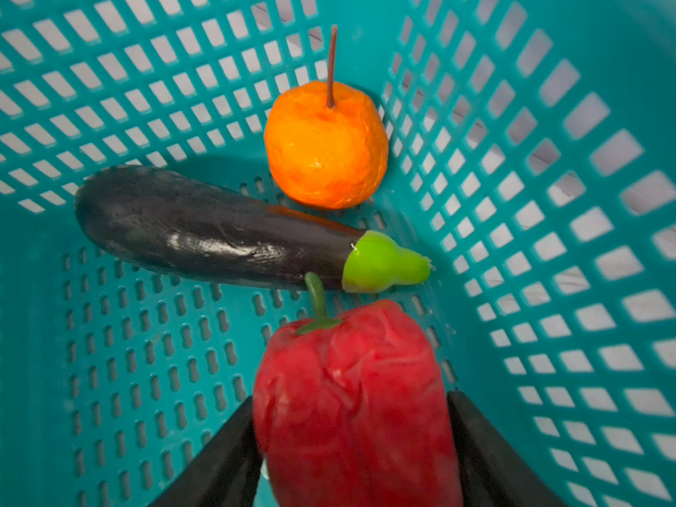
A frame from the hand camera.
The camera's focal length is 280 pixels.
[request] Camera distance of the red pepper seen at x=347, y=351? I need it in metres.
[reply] About 0.077 metres
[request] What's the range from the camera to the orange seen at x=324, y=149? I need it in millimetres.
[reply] About 118 millimetres
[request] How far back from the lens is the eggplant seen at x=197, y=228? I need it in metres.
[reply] About 0.119 metres
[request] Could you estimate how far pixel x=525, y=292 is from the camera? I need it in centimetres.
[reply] About 9.6 centimetres
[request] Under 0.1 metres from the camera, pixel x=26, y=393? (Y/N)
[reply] N
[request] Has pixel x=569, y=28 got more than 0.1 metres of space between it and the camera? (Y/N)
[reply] N
